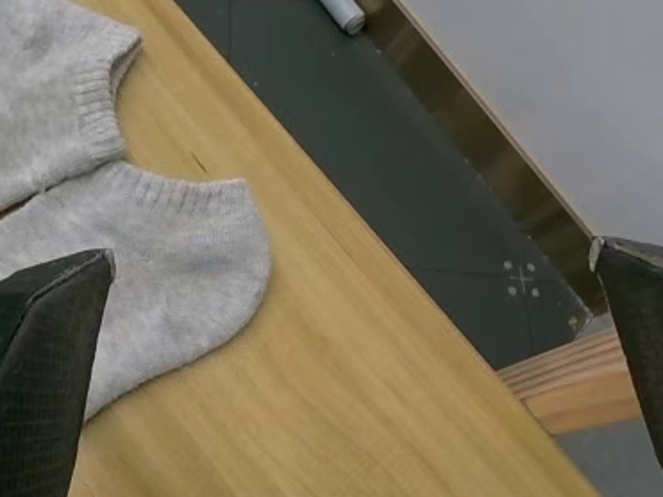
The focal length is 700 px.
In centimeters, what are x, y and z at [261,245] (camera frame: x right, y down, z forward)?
(-2.8, -0.1, 27.5)

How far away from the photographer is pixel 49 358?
0.259 ft

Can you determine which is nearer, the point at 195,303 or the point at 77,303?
the point at 77,303

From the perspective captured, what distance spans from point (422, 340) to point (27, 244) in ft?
0.52

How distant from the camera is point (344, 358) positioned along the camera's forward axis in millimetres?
278

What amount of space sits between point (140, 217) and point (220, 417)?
0.263 feet

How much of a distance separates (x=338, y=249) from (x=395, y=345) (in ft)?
0.15

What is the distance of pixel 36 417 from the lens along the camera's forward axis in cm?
7.5

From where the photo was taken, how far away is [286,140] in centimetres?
30.6

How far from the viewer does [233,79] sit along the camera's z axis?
31.1 cm

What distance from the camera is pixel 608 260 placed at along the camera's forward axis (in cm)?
10.4

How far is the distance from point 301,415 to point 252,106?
0.14 m

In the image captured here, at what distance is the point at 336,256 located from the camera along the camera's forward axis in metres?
0.29

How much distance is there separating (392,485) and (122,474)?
9.8 cm

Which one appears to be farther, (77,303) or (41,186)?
(41,186)

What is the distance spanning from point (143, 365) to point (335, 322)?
0.08 m

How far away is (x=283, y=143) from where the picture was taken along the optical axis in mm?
304

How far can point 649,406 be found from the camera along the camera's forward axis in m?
0.10

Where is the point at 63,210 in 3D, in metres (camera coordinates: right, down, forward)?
(-0.100, -0.014, 0.254)

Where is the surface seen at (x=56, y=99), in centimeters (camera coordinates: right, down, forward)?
(-11.1, -6.0, 27.1)
